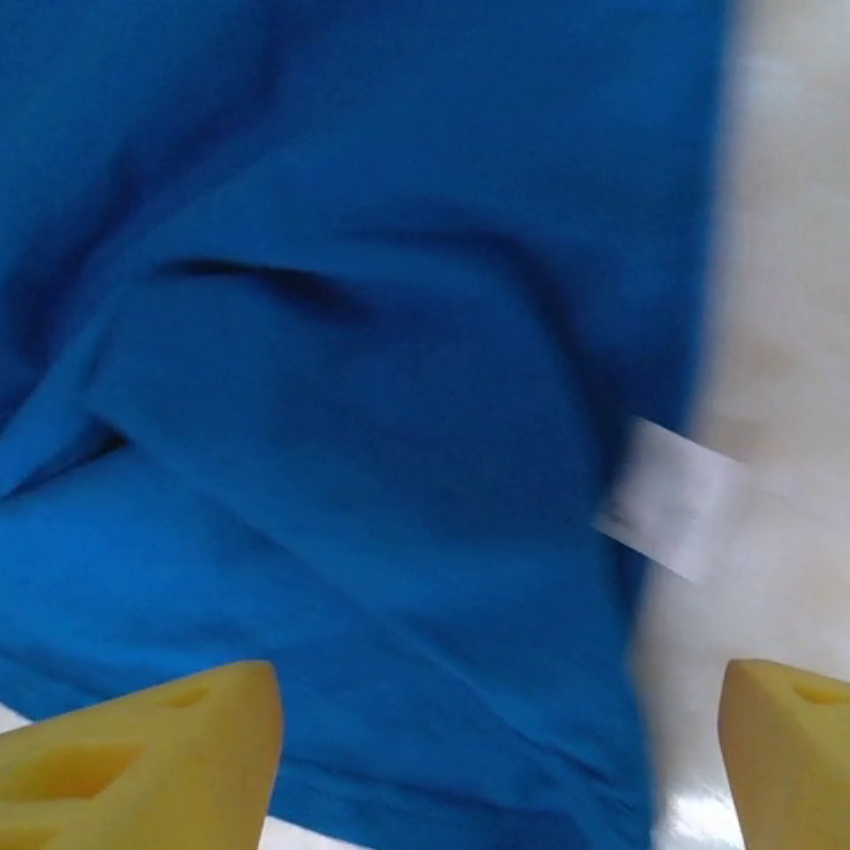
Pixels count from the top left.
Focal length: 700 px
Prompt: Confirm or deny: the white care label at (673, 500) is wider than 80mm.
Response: No

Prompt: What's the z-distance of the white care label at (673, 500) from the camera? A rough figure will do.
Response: 176mm

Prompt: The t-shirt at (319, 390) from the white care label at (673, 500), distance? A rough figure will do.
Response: 99mm

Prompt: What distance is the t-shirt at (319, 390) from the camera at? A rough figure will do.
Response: 193mm

